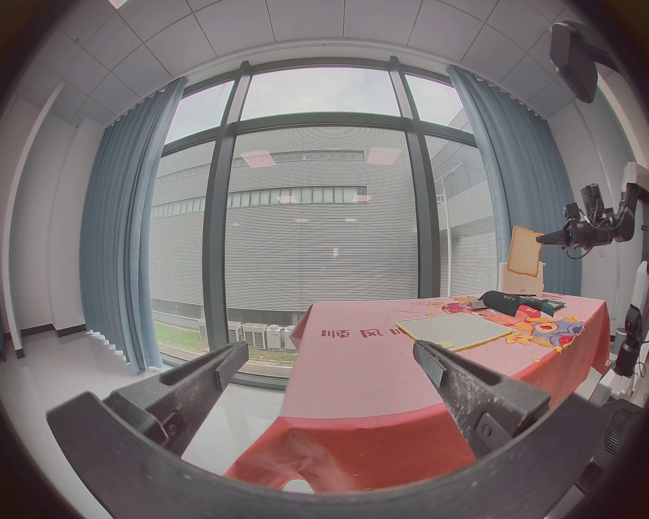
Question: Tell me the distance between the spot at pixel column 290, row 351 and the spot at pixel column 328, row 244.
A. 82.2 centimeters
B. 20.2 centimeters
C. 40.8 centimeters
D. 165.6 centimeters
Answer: A.

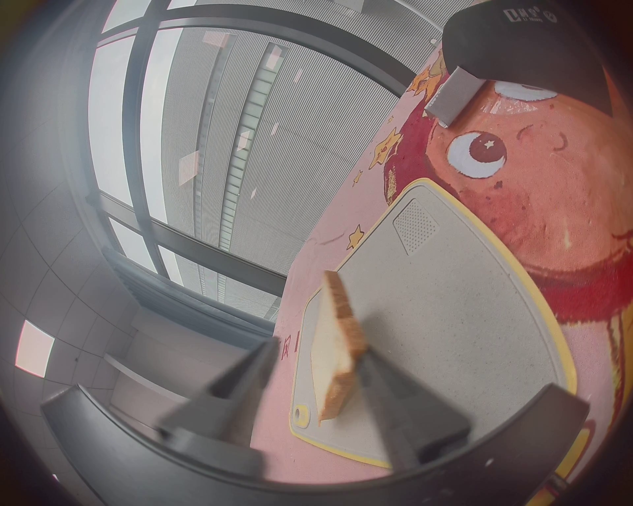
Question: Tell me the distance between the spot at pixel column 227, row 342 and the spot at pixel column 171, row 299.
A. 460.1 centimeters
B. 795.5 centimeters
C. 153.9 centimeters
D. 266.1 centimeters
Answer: C.

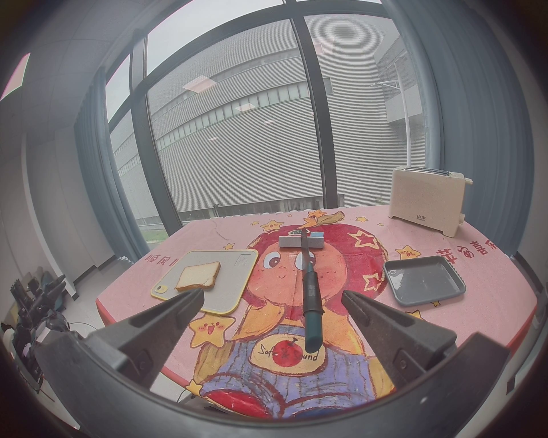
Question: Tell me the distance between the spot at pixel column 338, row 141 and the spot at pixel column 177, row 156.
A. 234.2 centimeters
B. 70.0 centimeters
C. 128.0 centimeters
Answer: C.

